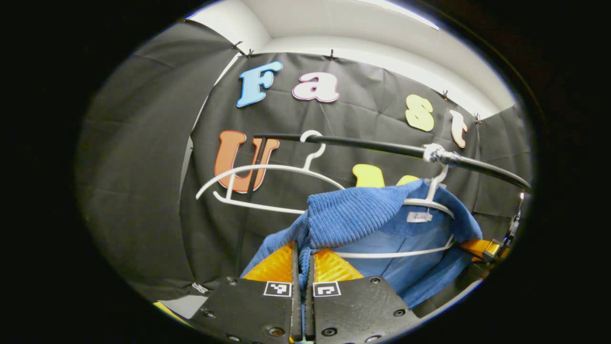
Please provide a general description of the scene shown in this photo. A gripper with dark jaws and orange-yellow fingers is positioned in front of a blue ribbed garment, which hangs partly on a white hanger from a black rail. A second white hanger is empty beside it. Behind them, large colourful letters are attached to dark fabric.
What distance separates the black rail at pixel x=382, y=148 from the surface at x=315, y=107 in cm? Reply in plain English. Roughly 49.7 centimeters in a straight line.
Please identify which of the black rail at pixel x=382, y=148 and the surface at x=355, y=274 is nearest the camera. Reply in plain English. The surface at x=355, y=274 is in front.
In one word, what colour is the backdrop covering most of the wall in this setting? Black
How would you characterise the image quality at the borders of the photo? The borders are blacked out by a rounded vignette typical of a wide-angle lens.
